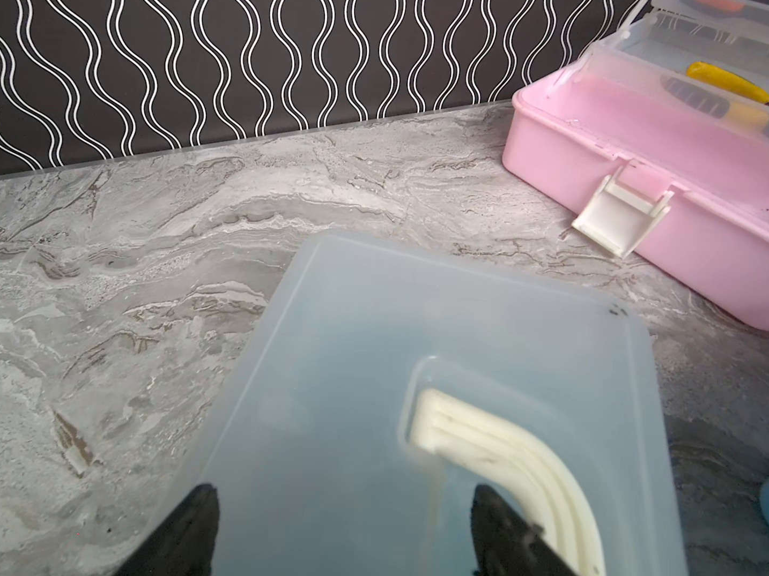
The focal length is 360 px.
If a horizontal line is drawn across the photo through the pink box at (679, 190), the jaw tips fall below it.
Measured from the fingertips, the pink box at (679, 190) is 0.318 m away.
